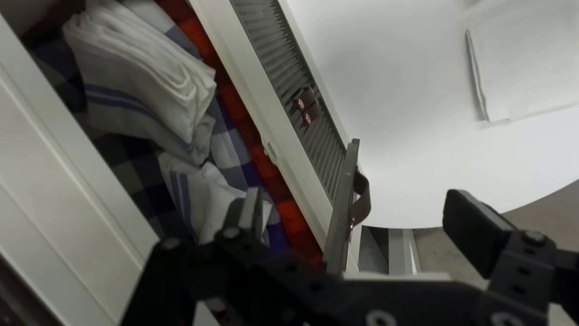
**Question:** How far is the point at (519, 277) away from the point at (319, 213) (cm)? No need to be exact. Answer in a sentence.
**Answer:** The real-world distance between the point at (519, 277) and the point at (319, 213) is approximately 33 cm.

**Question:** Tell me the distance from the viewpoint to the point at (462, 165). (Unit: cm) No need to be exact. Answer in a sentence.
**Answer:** In this image, the depth of the point at (462, 165) is roughly 65 cm.

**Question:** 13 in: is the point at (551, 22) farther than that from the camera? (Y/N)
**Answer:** Y

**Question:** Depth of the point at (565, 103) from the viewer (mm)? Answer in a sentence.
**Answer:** Measured from the camera, the point at (565, 103) is 551 mm away.

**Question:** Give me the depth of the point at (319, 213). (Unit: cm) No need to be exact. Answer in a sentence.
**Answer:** The z-distance from the camera to the point at (319, 213) is 42 cm.

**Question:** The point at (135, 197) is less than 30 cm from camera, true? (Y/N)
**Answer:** N

